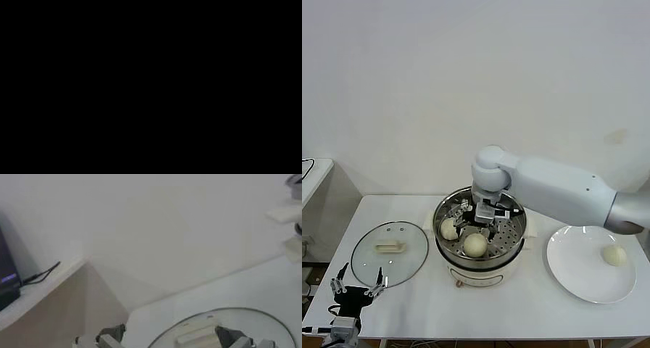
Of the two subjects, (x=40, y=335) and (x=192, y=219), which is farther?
(x=40, y=335)

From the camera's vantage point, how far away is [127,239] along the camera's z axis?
661 mm

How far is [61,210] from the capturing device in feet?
2.176

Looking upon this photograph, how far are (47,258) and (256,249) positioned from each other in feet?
1.974

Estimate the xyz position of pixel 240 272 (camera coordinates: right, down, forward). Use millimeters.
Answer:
(242, 33, 623)

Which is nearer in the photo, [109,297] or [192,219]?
[192,219]

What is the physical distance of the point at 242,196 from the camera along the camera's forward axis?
58.3 centimetres

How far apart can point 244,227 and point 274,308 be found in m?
0.249

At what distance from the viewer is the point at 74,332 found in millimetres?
776

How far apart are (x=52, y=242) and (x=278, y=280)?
61.0 centimetres

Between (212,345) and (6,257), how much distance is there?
613 millimetres

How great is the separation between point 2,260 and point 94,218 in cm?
28.9

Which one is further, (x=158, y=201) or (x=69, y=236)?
(x=69, y=236)

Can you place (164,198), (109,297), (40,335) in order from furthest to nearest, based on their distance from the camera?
(40,335) > (109,297) > (164,198)

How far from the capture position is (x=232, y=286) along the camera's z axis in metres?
0.579

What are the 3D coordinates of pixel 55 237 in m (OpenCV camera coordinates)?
(-0.274, -0.067, 0.689)

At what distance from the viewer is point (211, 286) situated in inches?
24.55

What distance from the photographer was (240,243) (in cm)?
61.8

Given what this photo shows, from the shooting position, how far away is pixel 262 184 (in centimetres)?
56.7

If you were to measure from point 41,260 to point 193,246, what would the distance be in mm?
455

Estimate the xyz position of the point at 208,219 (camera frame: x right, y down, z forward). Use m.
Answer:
(0.153, -0.108, 0.613)

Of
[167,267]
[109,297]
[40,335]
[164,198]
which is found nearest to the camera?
[164,198]

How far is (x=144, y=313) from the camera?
2.138ft
